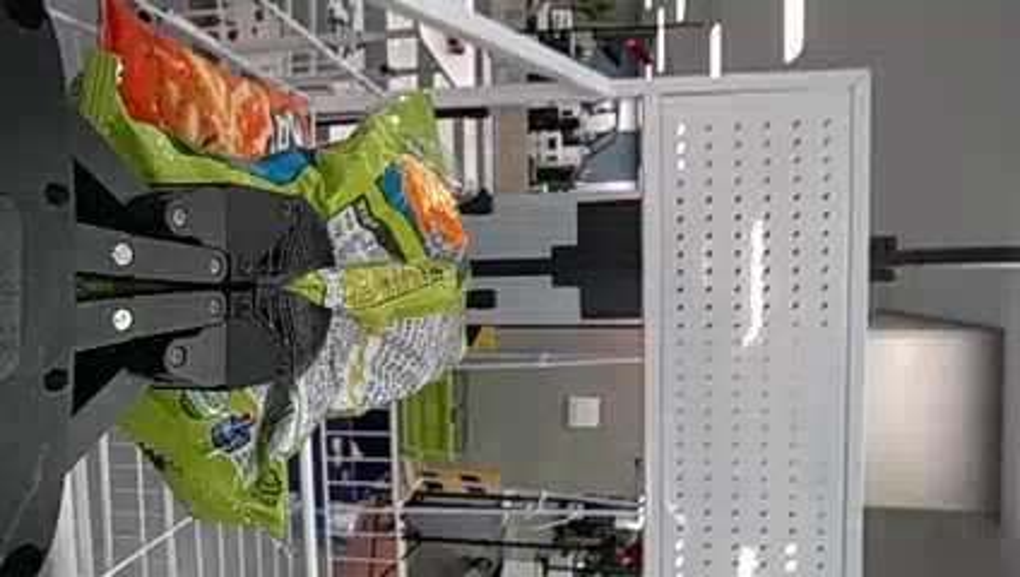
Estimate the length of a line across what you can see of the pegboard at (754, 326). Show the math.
Real size ≈ 18.5 cm
Opposite edges: (648, 326), (862, 326)
Size in the image = 862 - 648 = 214 px
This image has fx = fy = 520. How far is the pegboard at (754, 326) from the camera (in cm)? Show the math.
Distance = focal length × real size / size in the image = 520 × 18.5 / 214 = 45.0 cm
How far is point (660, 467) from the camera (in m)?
0.489
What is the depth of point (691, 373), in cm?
47.6
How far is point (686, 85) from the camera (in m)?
0.450
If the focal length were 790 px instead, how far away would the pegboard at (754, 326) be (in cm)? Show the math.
Distance = focal length × real size / size in the image = 790 × 18.5 / 214 = 68.3 cm
